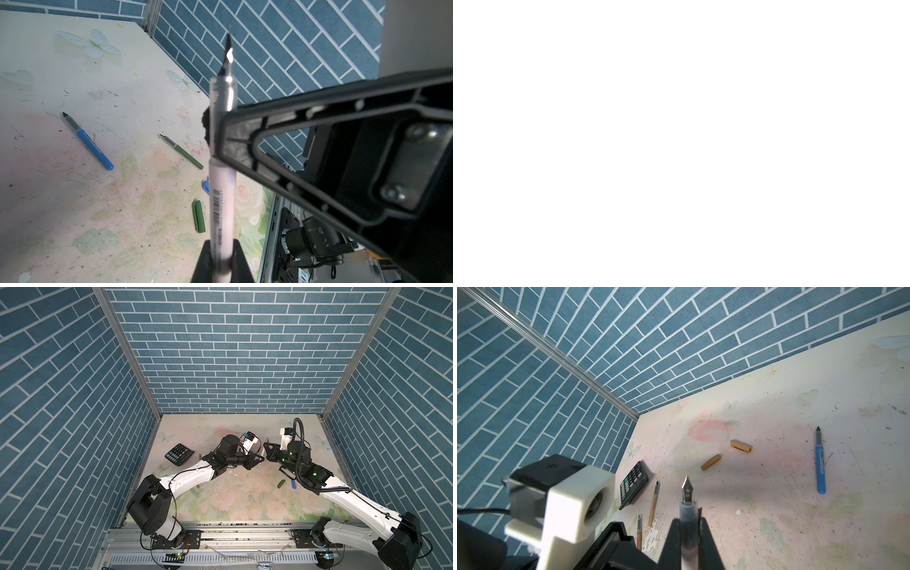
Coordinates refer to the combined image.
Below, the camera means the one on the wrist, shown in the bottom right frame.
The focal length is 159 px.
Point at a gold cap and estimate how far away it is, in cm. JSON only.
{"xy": [741, 445], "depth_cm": 39.1}
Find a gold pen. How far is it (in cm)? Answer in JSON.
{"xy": [654, 502], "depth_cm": 47.8}
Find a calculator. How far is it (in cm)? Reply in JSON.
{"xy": [633, 487], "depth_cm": 53.5}
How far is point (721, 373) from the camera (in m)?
0.555
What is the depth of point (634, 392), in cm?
74.3
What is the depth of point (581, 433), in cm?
67.9
